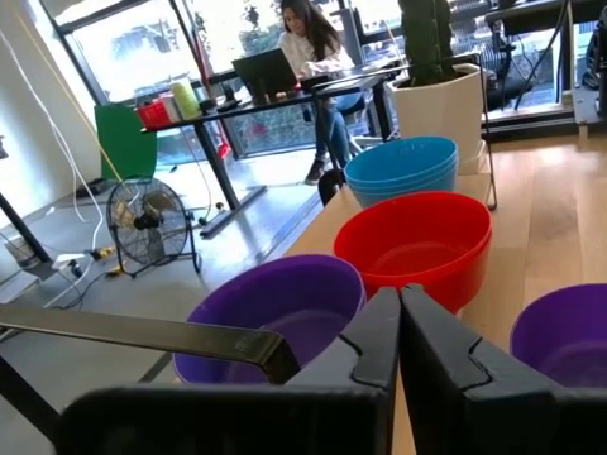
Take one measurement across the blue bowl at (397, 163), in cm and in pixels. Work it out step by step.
True size: about 12.1 cm
Edges: (344, 173), (456, 152)
Size in pixels = sqrt((456 - 344)^2 + (173 - 152)^2) = 114 px
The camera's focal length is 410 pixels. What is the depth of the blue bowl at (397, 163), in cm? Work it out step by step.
Depth = focal length * true size / size in pixels = 410 * 12.1 / 114 = 43.5 cm
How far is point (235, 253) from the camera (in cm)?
253.5
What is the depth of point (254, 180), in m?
3.66
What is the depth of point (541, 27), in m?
1.12
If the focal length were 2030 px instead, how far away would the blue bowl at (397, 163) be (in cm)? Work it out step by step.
Depth = focal length * true size / size in pixels = 2030 * 12.1 / 114 = 215.5 cm
